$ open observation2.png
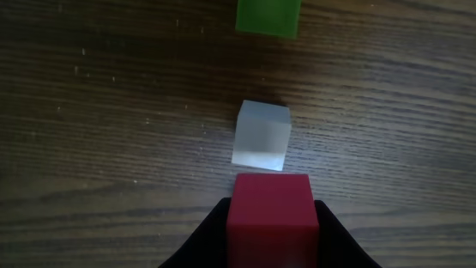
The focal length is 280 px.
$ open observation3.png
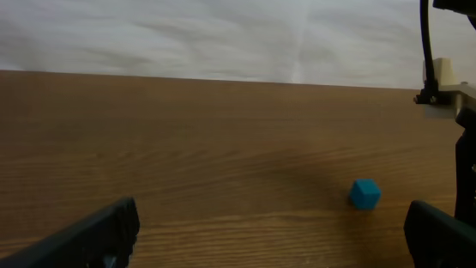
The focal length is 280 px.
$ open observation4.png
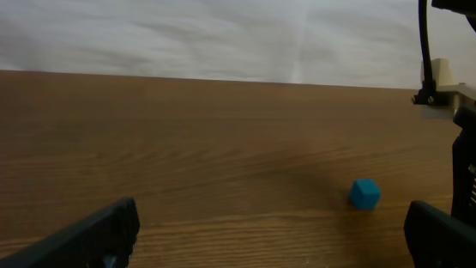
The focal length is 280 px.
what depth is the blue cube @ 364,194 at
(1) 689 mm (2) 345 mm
2
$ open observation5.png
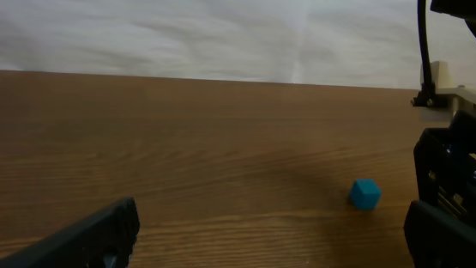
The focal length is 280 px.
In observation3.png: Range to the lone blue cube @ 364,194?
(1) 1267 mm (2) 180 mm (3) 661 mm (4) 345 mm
4
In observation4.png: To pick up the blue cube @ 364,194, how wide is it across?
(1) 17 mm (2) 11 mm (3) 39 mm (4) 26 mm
3
